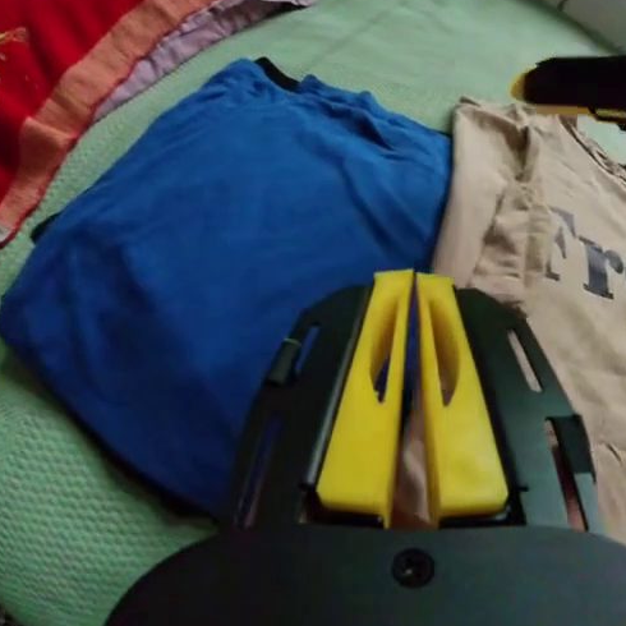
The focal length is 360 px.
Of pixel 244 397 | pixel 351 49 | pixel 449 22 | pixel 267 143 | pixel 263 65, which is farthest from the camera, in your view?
pixel 449 22

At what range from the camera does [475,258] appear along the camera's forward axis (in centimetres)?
23.4

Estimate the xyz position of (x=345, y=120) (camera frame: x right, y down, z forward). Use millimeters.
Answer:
(20, -161, 276)

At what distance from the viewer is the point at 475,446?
67 millimetres

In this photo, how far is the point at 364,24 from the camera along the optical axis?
1.360ft

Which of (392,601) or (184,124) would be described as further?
(184,124)

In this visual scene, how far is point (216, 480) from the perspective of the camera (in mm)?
175

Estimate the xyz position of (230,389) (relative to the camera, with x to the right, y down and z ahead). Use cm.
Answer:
(-4.3, 3.8, 18.2)

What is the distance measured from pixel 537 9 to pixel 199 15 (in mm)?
990

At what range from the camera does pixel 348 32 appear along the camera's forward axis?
0.397 metres

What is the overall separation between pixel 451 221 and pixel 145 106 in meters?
0.310

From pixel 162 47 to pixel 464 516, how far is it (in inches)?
17.94

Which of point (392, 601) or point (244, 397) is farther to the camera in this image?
point (244, 397)

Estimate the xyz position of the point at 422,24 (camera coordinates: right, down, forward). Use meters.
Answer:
(0.144, -0.468, 0.445)

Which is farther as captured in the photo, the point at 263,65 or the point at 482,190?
the point at 263,65

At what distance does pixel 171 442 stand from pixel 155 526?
0.058m

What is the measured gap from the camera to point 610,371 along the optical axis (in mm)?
209

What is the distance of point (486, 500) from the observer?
0.189ft

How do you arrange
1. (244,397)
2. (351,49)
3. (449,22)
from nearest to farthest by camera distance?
(244,397)
(351,49)
(449,22)

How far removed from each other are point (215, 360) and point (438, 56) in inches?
18.97

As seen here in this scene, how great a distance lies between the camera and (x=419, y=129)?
28.5 cm

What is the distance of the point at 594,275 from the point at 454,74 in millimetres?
321

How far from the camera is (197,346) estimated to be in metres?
0.188
